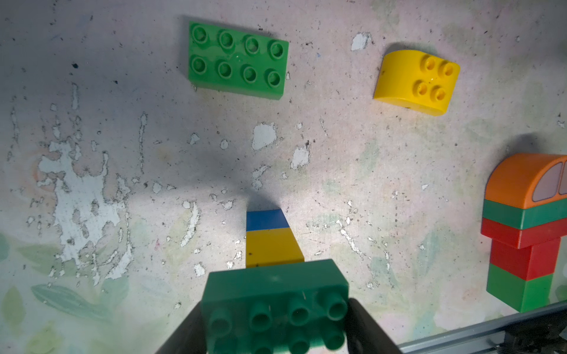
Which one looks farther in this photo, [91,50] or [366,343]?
[91,50]

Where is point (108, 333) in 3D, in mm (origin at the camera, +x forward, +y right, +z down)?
(185, -158, 126)

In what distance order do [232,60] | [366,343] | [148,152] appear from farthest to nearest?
[148,152] > [232,60] > [366,343]

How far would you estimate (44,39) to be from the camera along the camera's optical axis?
0.423 feet

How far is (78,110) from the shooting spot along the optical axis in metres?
0.141

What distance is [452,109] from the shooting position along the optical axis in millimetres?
177

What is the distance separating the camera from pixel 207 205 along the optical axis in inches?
6.65

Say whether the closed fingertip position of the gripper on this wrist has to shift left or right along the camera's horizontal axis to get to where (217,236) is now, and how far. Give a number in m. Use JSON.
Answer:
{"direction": "left", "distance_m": 0.053}

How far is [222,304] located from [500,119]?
273 mm

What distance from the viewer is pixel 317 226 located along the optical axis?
0.614ft

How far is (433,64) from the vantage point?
0.144 m

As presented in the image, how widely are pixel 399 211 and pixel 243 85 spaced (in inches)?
6.97

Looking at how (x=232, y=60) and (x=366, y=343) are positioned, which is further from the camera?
(x=232, y=60)

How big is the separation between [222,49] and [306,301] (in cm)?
14.4

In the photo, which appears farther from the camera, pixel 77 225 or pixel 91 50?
pixel 77 225

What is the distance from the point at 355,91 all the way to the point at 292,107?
53mm

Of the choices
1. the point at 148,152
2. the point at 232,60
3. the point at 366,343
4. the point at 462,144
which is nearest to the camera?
the point at 366,343

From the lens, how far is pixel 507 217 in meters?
0.187

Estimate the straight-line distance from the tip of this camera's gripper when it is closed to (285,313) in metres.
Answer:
0.018

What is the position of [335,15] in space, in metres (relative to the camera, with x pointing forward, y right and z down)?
(0.148, 0.043, -0.121)

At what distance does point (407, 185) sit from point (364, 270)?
91 millimetres

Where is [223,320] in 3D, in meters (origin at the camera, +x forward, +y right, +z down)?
(0.072, -0.019, 0.044)

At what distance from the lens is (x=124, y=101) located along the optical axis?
0.470ft

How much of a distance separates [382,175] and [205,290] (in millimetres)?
171

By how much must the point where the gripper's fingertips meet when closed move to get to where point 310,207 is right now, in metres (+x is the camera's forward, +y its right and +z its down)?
(0.086, 0.030, -0.034)

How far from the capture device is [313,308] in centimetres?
8.0

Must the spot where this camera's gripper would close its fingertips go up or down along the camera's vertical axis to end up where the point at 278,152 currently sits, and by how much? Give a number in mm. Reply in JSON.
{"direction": "up", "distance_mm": 79}
